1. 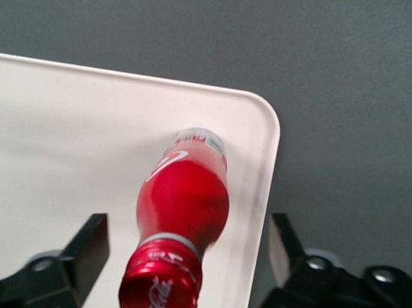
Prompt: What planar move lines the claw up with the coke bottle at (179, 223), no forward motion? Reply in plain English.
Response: The gripper is lined up with the coke bottle at (179, 223) once it moves 0.2 cm left and 0.7 cm up.

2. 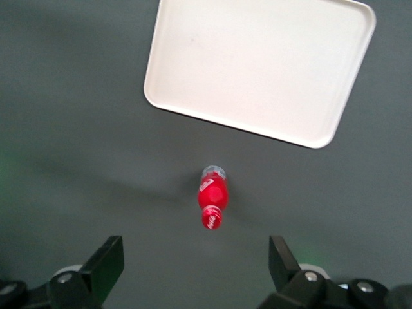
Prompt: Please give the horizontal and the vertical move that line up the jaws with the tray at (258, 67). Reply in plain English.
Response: The gripper is lined up with the tray at (258, 67) once it moves 10.1 cm right and 17.6 cm up.

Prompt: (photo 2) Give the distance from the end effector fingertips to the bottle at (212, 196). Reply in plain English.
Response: The bottle at (212, 196) is located 23.2 cm from the end effector's fingertips.

